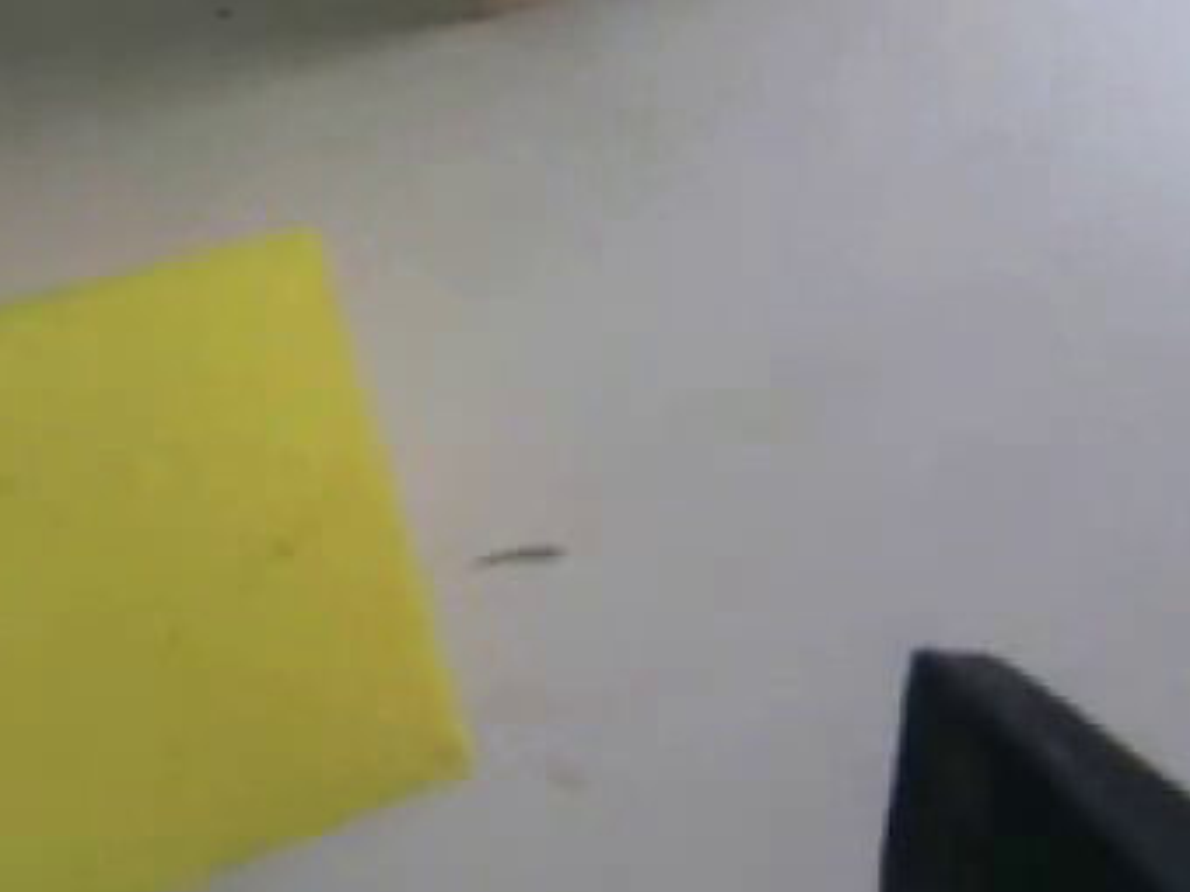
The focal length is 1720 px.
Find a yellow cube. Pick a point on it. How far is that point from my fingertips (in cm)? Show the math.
Where the fingertips would meet: at (395, 769), depth ≈ 12.0 cm
Yellow cube: at (85, 526), depth ≈ 16.9 cm
Forward = object depth - fingertip depth = 16.9 - 12.0 = 4.9 cm
Right of the fingertips ≈ -3.0 cm
Down from the fingertips ≈ -1.1 cm
Distance = √(forward² + right² + down²) = √(4.9² + (-3.0)² + (-1.1)²) = 5.8 cm
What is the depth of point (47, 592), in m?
0.167
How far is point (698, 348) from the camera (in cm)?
25.9
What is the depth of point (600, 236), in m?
0.256
